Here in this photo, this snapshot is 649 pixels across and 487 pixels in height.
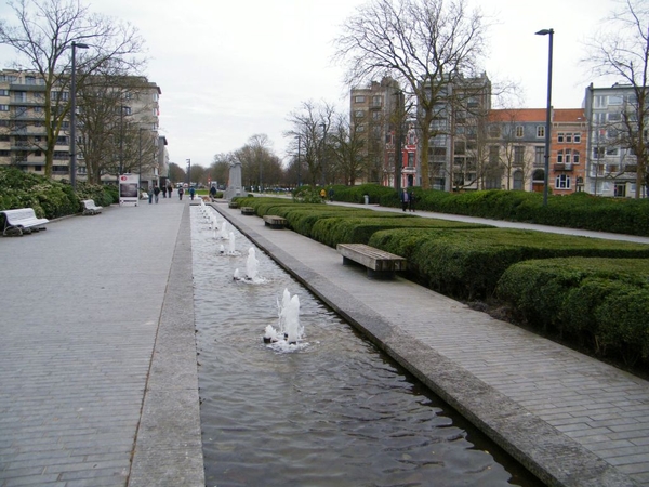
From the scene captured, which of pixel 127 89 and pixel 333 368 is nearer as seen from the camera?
pixel 333 368

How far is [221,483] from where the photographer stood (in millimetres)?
3617

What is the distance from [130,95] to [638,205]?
32.7m

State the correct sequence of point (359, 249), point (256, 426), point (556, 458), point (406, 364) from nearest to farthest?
point (556, 458)
point (256, 426)
point (406, 364)
point (359, 249)

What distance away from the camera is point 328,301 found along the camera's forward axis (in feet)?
28.5

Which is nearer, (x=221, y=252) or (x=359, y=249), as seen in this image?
(x=359, y=249)

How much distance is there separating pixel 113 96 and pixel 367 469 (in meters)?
43.2

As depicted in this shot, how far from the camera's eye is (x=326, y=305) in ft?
28.6

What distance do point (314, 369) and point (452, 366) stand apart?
125 centimetres

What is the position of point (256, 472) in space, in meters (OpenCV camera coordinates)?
(-0.41, 1.38, 3.77)

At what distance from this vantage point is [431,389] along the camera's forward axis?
521 centimetres

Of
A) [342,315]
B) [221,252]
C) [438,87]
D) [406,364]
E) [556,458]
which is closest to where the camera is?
[556,458]

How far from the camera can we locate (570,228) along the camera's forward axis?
24656 millimetres

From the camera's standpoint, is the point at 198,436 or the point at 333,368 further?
the point at 333,368

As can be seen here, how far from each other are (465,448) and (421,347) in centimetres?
201

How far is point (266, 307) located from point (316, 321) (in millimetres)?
1015

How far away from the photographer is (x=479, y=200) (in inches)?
1277

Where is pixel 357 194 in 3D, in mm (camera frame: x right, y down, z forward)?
(2677, -3993, 50875)

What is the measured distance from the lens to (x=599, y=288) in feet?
19.3

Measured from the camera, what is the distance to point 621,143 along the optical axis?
3469cm

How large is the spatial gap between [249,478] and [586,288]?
3886 millimetres

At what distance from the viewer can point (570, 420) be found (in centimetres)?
435

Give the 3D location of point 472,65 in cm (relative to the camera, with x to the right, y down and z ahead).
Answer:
(856, -1031, 3634)
